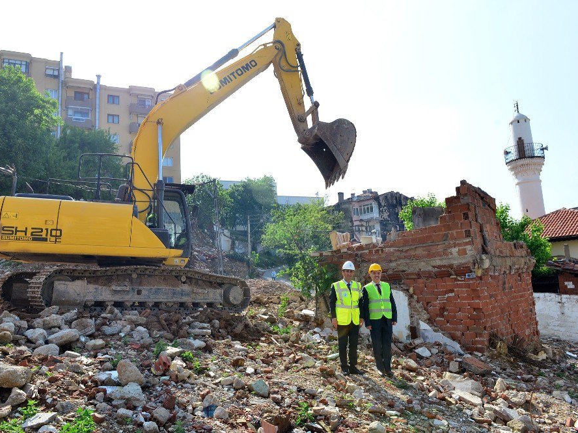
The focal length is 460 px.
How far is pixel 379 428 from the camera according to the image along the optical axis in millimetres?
4081

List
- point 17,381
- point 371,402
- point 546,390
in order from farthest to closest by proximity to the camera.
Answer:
point 546,390, point 371,402, point 17,381

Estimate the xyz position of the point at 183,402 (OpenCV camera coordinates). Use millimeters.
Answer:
(-969, 1719, 4176)

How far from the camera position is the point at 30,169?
22217mm

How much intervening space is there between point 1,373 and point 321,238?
109 ft

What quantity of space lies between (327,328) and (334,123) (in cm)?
401

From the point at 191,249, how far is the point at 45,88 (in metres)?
40.7

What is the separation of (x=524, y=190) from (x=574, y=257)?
10576mm

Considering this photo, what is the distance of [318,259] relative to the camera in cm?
882

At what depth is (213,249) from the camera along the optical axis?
1423 inches

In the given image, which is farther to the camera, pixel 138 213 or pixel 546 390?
pixel 138 213

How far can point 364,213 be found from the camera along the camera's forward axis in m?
45.8

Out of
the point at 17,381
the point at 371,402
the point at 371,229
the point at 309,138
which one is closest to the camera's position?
the point at 17,381

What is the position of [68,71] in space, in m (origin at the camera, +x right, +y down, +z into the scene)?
(-20.83, -13.69, 42.52)

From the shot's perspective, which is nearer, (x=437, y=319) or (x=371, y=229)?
(x=437, y=319)

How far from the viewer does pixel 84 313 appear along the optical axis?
22.6ft

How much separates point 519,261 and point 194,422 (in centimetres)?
725

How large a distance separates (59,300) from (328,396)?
181 inches

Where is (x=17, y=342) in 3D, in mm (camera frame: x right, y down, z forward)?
(-3211, 1500, 5308)

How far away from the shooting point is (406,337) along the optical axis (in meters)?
7.40

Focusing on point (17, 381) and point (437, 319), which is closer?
point (17, 381)

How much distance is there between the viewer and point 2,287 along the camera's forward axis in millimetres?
7726

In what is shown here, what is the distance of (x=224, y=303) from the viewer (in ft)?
28.7
